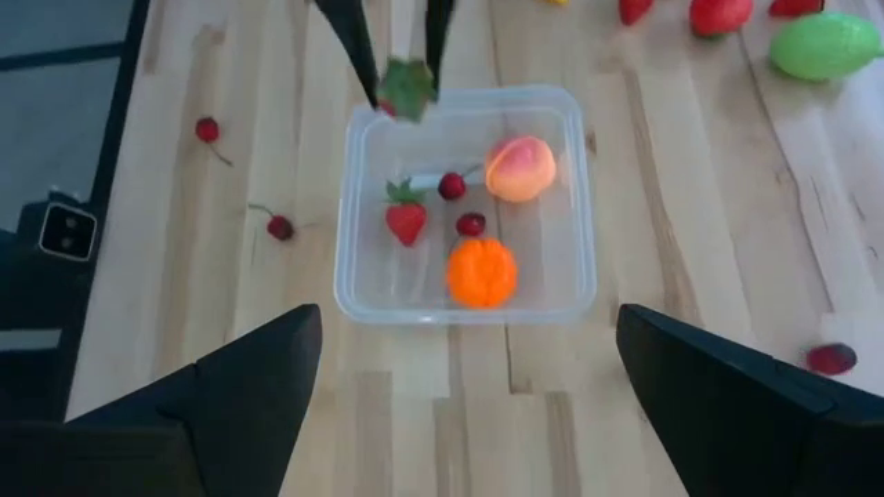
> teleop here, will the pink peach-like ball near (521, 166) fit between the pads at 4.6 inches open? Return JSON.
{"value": true}
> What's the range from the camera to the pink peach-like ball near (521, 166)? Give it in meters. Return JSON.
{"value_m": 0.329}
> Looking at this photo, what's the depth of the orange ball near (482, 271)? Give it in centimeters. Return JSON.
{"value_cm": 31.6}
